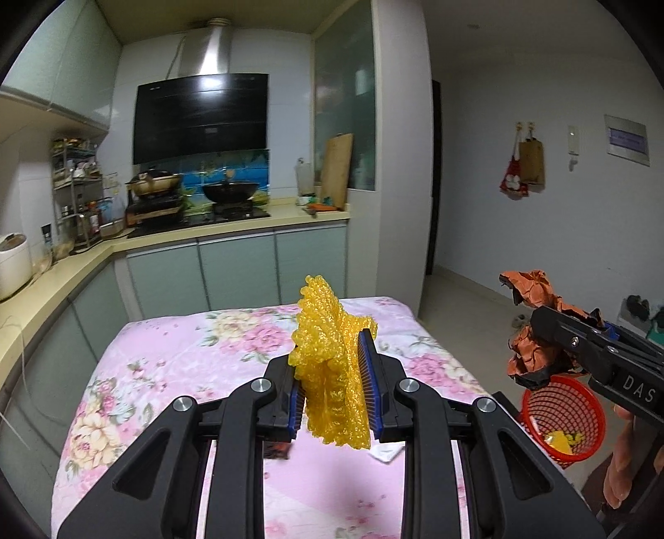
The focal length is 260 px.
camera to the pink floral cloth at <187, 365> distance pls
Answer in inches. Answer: ~14.4 in
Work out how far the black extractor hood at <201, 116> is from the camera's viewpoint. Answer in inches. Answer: ~45.0 in
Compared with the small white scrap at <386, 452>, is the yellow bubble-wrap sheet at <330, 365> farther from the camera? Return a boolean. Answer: false
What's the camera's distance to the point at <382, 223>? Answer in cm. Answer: ~107.5 cm
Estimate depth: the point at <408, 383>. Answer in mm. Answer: ~74 mm
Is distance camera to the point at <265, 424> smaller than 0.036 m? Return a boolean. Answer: false
